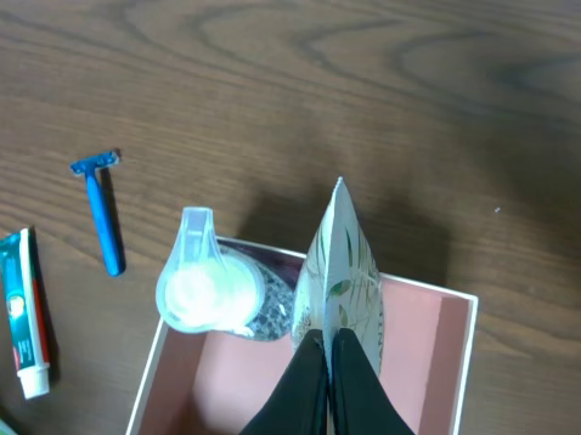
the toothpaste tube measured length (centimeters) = 14.4
